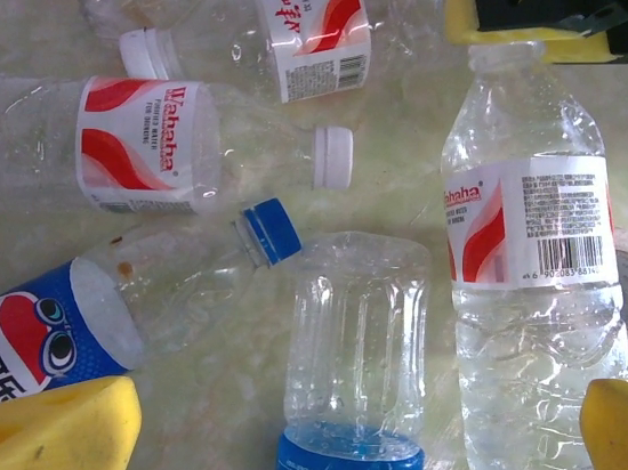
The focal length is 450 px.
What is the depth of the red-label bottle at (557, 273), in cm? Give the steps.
Actual size ≈ 6.3 cm
Opposite edges: (453, 282), (617, 269)
Size in the image = √((617 − 453)² + (282 − 269)²) = 165 px
Depth = focal length × actual size ÷ size in the image = 450 × 6.3 ÷ 165 = 17.2 cm
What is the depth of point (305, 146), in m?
0.221
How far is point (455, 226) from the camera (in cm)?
19.0
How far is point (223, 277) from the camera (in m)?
0.204
